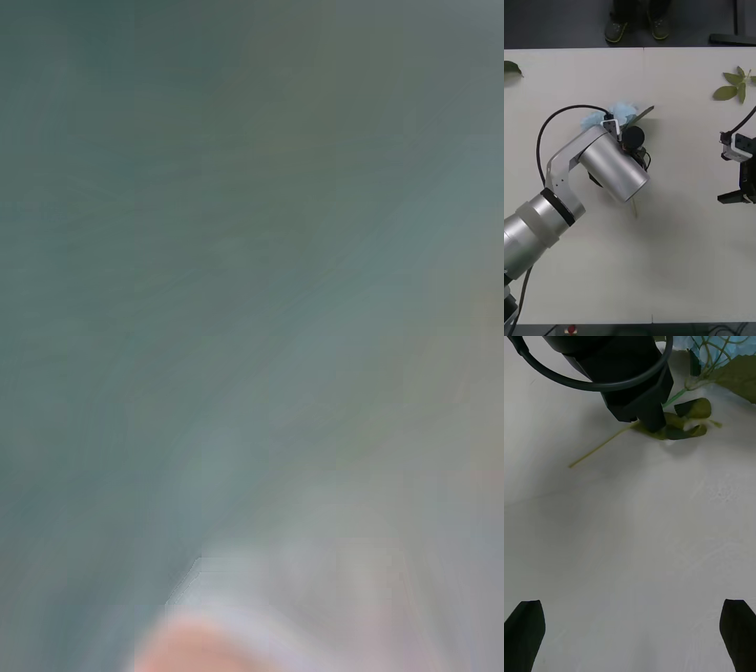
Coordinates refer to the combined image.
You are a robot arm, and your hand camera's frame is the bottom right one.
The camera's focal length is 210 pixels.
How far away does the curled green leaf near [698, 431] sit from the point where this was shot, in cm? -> 25.7 centimeters.
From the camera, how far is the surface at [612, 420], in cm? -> 28.4 centimeters.
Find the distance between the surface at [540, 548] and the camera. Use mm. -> 247 millimeters.
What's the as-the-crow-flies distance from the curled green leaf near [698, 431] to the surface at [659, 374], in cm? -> 10.4 centimeters.
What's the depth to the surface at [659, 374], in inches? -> 6.9 inches.
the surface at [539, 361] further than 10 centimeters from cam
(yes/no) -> Yes.
